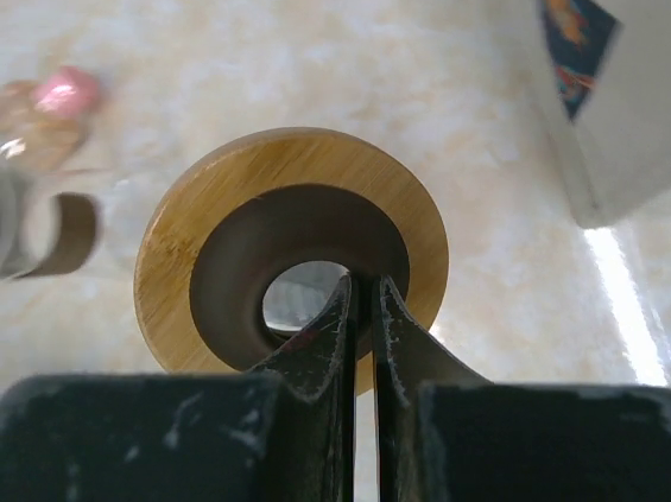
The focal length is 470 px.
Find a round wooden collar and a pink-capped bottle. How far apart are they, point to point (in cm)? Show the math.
Round wooden collar: at (283, 198), depth ≈ 13.6 cm
Pink-capped bottle: at (43, 128), depth ≈ 35.3 cm
Gap across the image ≈ 23.9 cm
Depth gap = 35.3 - 13.6 = 21.7 cm
Total distance = √(gap across the image² + depth gap²) = √(23.9² + 21.7²) = 32.3 cm
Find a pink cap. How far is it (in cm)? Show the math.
Location: (69, 93)
Edges: (46, 112), (91, 76)
Size in pixels = √((91 - 46)² + (112 - 76)²) = 58 px
Physical size ≈ 4.4 cm
Distance = focal length × physical size / size in pixels = 470 × 4.4 / 58 = 35.7 cm
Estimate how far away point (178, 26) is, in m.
0.37
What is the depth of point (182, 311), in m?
0.14
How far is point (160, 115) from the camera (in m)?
0.37
